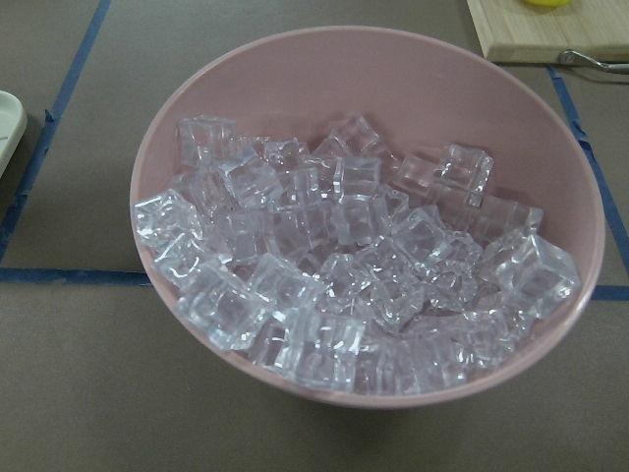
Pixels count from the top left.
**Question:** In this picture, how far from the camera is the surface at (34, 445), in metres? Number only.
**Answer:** 0.226

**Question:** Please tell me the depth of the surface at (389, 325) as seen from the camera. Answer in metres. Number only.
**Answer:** 0.210

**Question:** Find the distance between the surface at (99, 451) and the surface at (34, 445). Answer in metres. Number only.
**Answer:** 0.033

